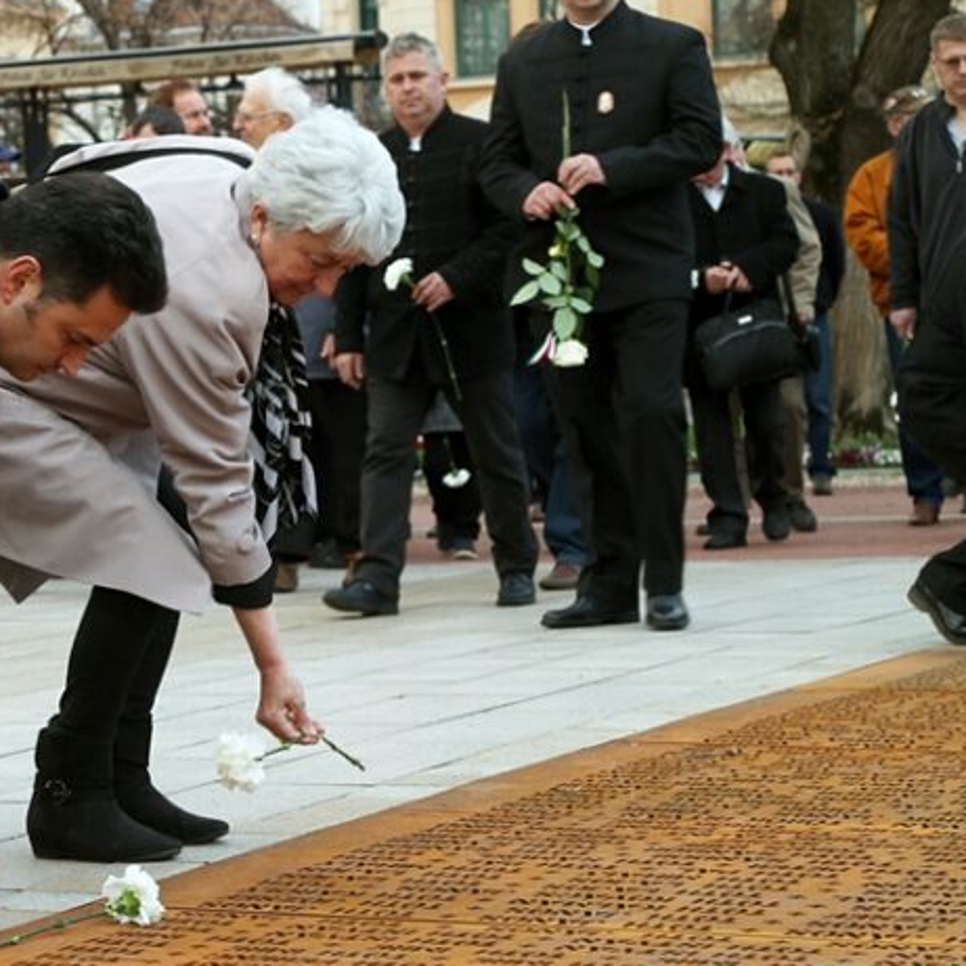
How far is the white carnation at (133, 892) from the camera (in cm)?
464.5
